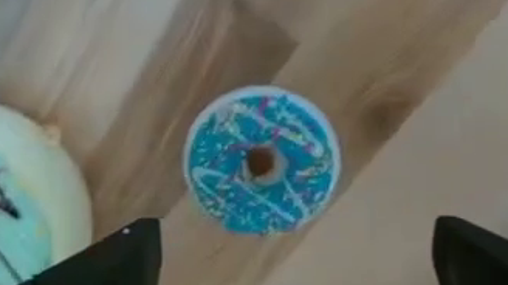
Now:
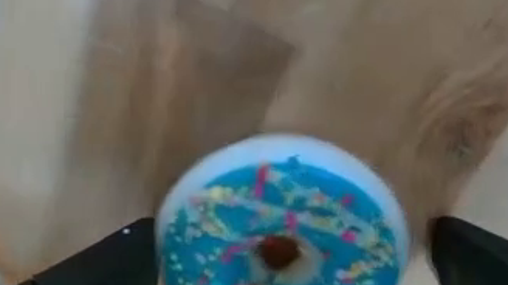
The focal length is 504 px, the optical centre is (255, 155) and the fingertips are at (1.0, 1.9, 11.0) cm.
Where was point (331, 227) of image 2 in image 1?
[299, 139]
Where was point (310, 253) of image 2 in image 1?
[280, 162]
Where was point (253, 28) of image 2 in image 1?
[274, 25]
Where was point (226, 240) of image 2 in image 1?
[236, 138]
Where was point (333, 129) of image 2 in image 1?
[310, 94]
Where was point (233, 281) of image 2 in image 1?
[232, 170]
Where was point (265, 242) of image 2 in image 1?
[253, 153]
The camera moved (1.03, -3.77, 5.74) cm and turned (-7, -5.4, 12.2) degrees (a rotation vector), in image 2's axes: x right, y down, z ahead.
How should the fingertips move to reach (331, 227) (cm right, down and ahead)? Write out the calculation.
Match in image 1: (299, 139)
Lens distortion: small
Without the rotation = (299, 139) rotated by (7, 5.4, -12.2) degrees = (337, 62)
Shift in y = 62 - 227 = -165 px
Pixels from centre = 62 - 155 = -93 px
Depth = (focal length * move down - pixels from centre * move ahead) / shift = (504 * (-3.77) - (-93) * 5.74) / (-165) = (-1900.08 - (-533.82)) / (-165) = -1366.26 / (-165) = 8.3 cm
Right of the camera = (x - centre x) * depth / focal length = (331 - 255) * 8.3 / 504 = 1.3 cm
Down from the camera = (y - centre y) * depth / focal length = (227 - 155) * 8.3 / 504 = 1.2 cm
From the fingertips = (right, down, depth) - fingertips = (1.3, 1.2, 8.3) - (1.0, 1.9, 11.0) = (0.3, -0.7, -2.7) cm
Between the fingers? maybe
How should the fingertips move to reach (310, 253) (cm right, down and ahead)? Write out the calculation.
Match in image 1: (280, 162)
Lens distortion: small
Without the rotation = (280, 162) rotated by (7, 5.4, -12.2) degrees = (322, 90)
Shift in y = 90 - 253 = -163 px
Pixels from centre = 90 - 155 = -65 px
Depth = (focal length * move down - pixels from centre * move ahead) / shift = (504 * (-3.77) - (-65) * 5.74) / (-163) = (-1900.08 - (-373.1)) / (-163) = -1526.98 / (-163) = 9.4 cm
Right of the camera = (x - centre x) * depth / focal length = (310 - 255) * 9.4 / 504 = 1.0 cm
Down from the camera = (y - centre y) * depth / focal length = (253 - 155) * 9.4 / 504 = 1.8 cm
From the fingertips = (right, down, depth) - fingertips = (1.0, 1.8, 9.4) - (1.0, 1.9, 11.0) = (0.0, -0.1, -1.6) cm
Between the fingers? yes
